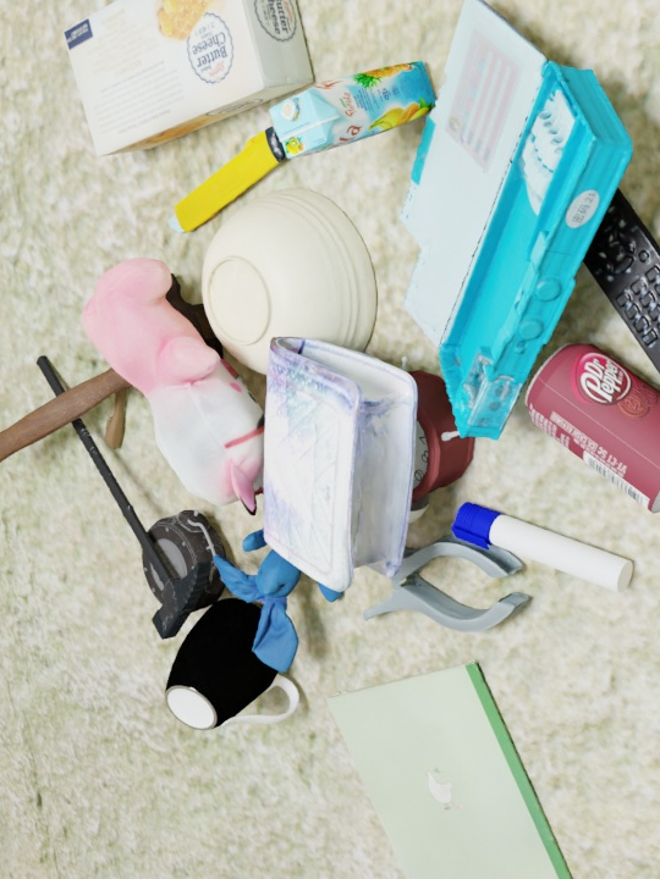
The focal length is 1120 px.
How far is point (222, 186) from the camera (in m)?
0.89
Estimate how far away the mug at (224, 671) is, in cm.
99.2
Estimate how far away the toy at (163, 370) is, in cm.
87.7
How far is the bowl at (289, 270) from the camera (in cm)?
85.6
